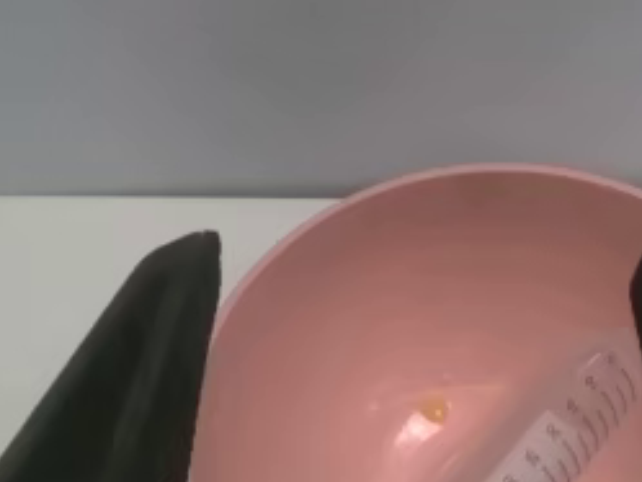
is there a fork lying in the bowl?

no, no fork in there

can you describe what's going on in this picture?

a pink bowl sits on a white surface in front of a plain grey backdrop. inside it there's a clear tube-like object with dark measuring marks, plus a small yellowish-orange spot near the bottom. dark gripper fingers show at the left and right edges.

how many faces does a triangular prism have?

a triangular prism has five faces.

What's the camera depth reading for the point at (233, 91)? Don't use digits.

thirty centimetres

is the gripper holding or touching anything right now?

it doesn't look like it's holding anything, as the space between its dark fingers is open with a bowl in view there.

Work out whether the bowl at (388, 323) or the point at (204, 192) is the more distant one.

the point at (204, 192)

